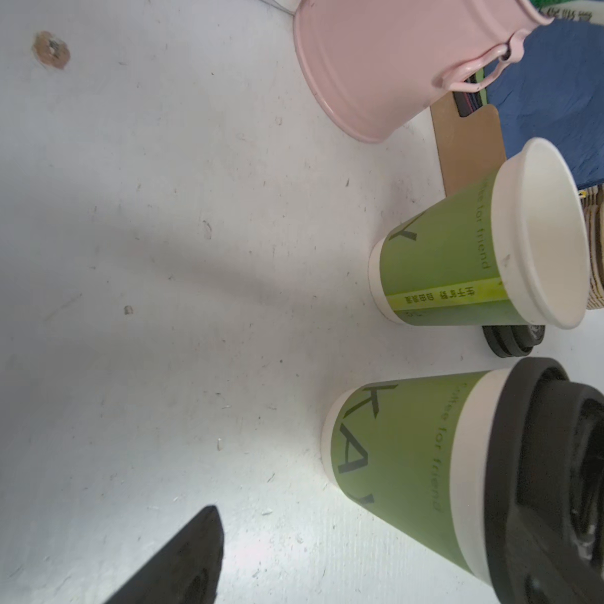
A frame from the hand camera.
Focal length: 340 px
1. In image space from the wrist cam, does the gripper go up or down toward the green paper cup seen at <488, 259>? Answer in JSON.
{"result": "up"}
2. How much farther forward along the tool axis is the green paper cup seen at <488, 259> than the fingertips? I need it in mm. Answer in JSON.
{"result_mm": 99}
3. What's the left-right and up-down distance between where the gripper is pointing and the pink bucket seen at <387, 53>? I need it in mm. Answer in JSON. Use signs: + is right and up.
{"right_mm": 19, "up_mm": 126}
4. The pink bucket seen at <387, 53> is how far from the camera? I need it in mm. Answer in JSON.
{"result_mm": 180}
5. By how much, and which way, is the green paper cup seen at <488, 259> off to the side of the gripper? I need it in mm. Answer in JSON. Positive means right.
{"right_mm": 67}
